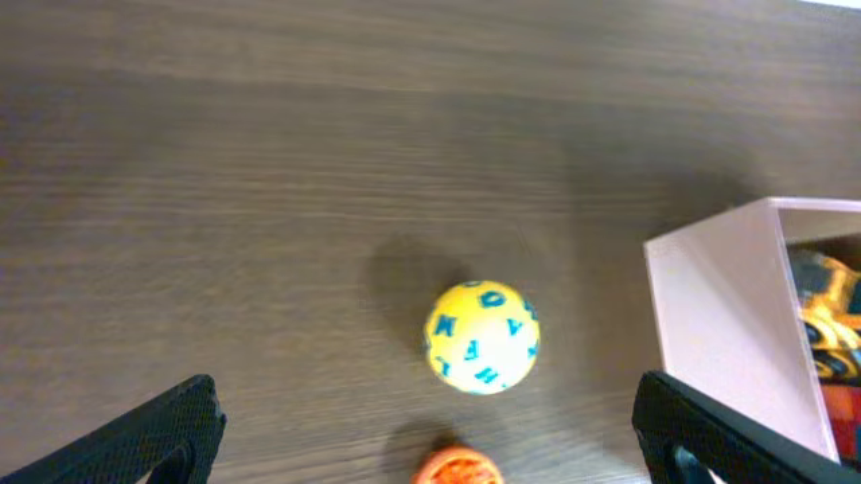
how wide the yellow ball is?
around 65 mm
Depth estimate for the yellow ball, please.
around 230 mm
